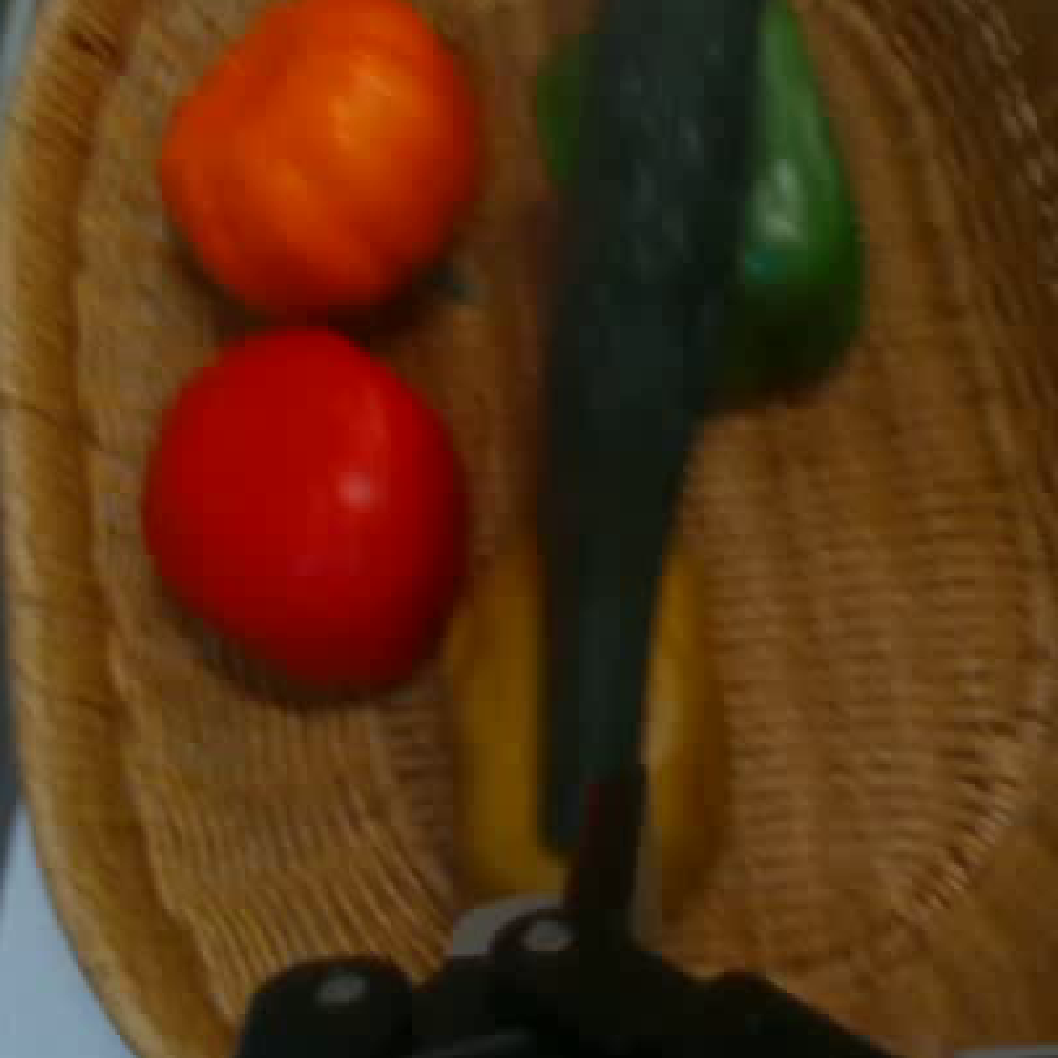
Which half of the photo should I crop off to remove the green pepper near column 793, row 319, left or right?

right

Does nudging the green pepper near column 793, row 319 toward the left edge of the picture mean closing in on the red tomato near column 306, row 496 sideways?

yes

